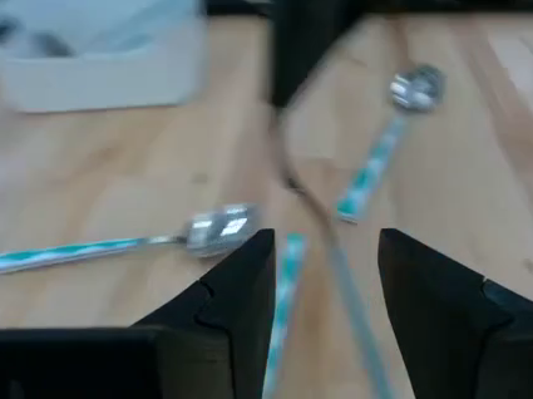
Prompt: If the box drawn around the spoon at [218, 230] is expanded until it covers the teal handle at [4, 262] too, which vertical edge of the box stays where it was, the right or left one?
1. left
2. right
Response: 2. right

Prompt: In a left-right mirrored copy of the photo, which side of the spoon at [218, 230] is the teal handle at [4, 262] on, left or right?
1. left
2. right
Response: 2. right

